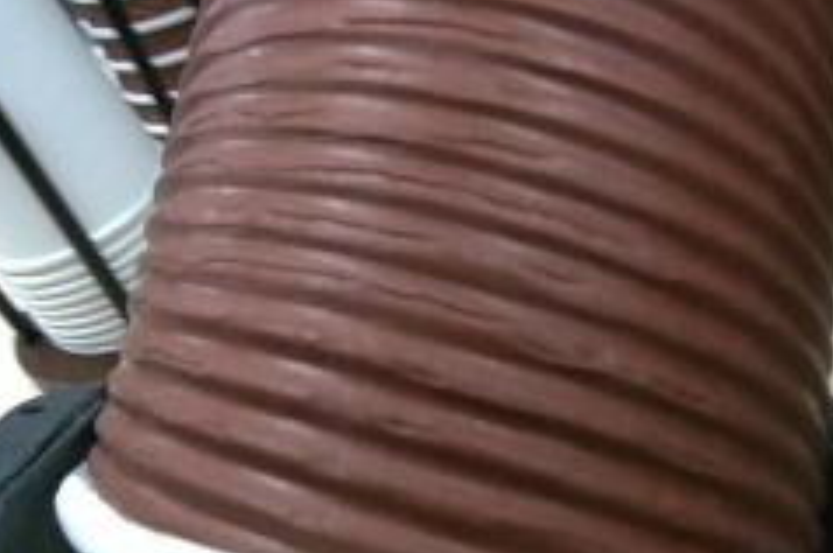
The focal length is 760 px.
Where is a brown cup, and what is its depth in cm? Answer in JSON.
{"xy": [498, 295], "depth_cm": 5.6}
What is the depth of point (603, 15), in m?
0.06
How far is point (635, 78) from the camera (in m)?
0.06
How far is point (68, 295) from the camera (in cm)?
25.8
